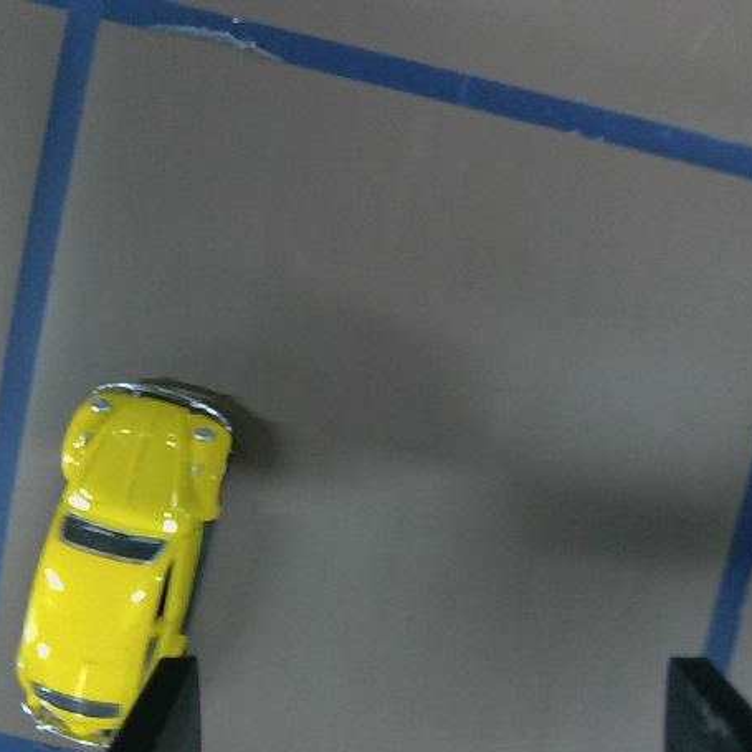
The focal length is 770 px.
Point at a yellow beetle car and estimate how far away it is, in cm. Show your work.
Pixel: (149, 445)
Edge pixels: (83, 742), (162, 382)
Apparent span = sqrt((162 - 83)^2 + (742 - 382)^2) = 369 px
True span ≈ 11.0 cm
Depth = focal length * true span / apparent span = 770 * 11.0 / 369 = 23.0 cm
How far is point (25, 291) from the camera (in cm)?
23.9
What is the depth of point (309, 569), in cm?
24.8
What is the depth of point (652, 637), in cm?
25.0
